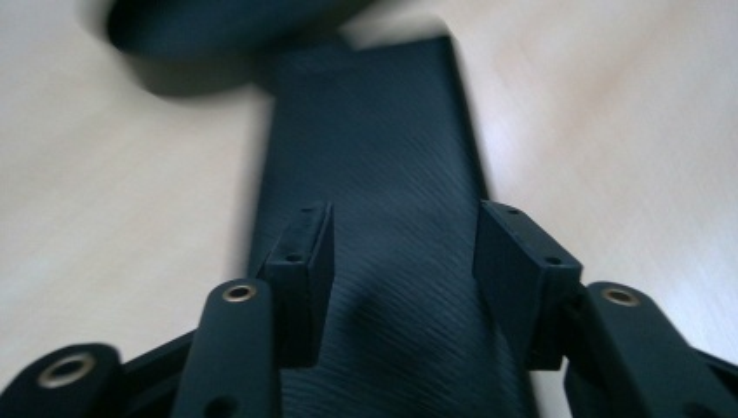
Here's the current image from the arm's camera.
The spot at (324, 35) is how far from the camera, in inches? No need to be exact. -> 9 in
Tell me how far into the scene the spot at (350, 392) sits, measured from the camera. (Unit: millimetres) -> 101 mm
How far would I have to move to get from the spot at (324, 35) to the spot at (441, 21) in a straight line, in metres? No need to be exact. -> 0.07 m
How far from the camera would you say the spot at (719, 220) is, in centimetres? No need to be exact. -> 14 cm
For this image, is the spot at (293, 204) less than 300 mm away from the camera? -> Yep
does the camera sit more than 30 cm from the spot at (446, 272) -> Nope
